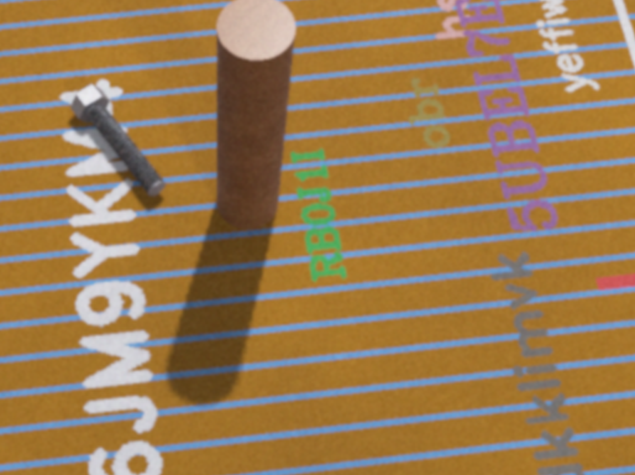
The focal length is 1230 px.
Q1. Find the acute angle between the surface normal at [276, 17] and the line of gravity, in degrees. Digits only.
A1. 0

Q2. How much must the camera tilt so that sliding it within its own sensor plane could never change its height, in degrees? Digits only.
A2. 27

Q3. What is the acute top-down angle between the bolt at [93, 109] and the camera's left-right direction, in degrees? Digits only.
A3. 52

